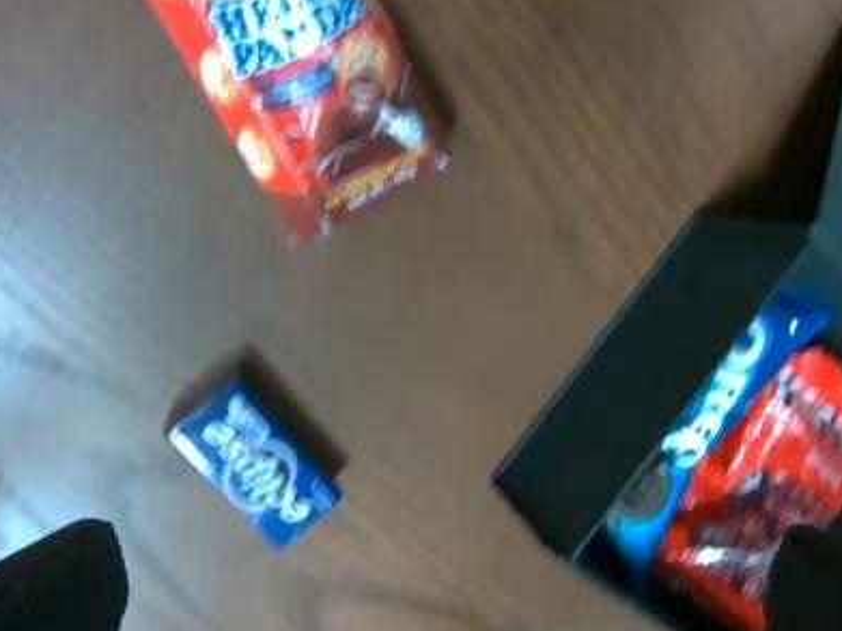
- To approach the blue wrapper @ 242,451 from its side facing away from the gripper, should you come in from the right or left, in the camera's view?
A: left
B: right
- A
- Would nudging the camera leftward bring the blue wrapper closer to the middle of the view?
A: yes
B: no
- A
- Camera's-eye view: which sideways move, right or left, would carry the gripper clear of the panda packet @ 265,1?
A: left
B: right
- B
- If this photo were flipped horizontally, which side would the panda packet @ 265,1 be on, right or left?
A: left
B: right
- B
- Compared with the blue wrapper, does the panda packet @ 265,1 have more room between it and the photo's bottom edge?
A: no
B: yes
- B
